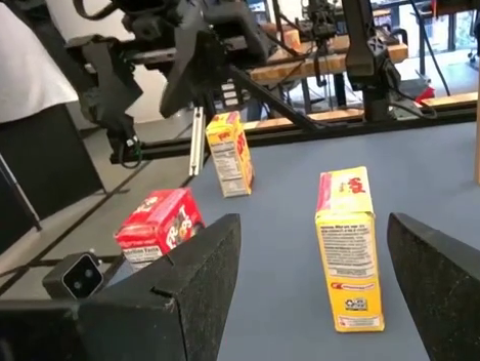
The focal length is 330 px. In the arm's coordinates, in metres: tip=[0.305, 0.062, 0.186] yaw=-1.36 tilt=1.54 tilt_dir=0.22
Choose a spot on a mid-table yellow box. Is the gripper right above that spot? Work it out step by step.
Mid-table yellow box: at (349, 248)
Where the gripper would land: below the picture
Gap right in the picture ≈ 0.016 m
Gap up in the picture ≈ 0.110 m
Picture right, in the arm's axes = (cos(yaw), sin(yaw)) = (cos(-1.36), sin(-1.36)) = (0.209, -0.978)
Picture up, in the arm's axes = (-sin(yaw), cos(yaw)) = (0.978, 0.209)
Move = gap right × picture right + gap up × picture up = 0.016 × (0.209, -0.978) + 0.110 × (0.978, 0.209) = (0.111, 0.007) m
Goal = tip + move = (0.305, 0.062) + (0.111, 0.007) = (0.416, 0.069) m
Length of the move = √(0.111² + 0.007²) = 0.111 m
Lined up (within 0.02 m)? 0.111 ≥ 0.02, so no
